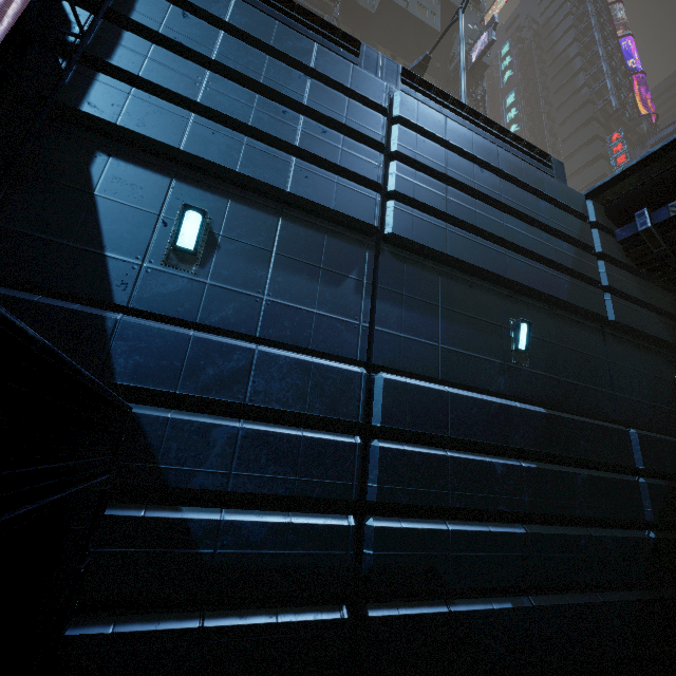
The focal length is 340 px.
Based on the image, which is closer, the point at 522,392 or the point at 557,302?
the point at 522,392

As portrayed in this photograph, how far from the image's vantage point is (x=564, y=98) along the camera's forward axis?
44844mm

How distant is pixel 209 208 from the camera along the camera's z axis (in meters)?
4.71

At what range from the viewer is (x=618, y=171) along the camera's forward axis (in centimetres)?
836

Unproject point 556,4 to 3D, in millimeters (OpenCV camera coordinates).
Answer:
(32467, -49605, 50312)

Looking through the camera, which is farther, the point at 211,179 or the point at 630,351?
the point at 630,351

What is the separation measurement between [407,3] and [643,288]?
3441 centimetres

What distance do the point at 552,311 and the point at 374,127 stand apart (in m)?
5.26

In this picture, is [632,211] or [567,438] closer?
[567,438]

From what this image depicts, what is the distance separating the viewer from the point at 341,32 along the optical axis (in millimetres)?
7227

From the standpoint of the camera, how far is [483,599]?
4586mm

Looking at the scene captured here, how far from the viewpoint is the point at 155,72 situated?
473cm

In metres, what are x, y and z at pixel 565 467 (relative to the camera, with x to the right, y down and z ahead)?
(3.97, 2.26, 5.90)

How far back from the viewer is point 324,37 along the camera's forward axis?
7.07 metres

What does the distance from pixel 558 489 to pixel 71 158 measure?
850 cm

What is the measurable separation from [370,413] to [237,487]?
198cm

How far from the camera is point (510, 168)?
7.78 meters

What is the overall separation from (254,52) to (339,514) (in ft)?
23.5

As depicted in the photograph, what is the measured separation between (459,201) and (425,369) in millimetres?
3581

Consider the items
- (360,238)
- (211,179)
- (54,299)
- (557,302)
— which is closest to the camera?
(54,299)

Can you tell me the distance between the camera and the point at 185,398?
3.78 metres

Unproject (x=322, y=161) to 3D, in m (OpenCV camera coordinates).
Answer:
(-0.25, -2.91, 5.57)

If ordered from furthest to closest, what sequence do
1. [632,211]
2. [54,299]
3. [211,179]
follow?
[632,211]
[211,179]
[54,299]
